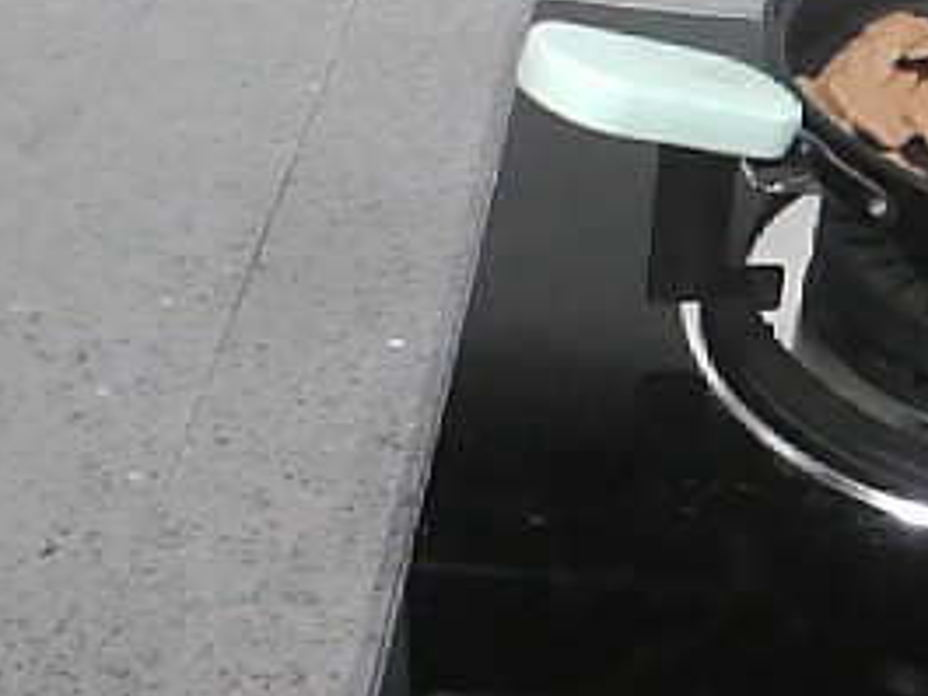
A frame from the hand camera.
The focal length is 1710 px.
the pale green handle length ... 6.0 cm
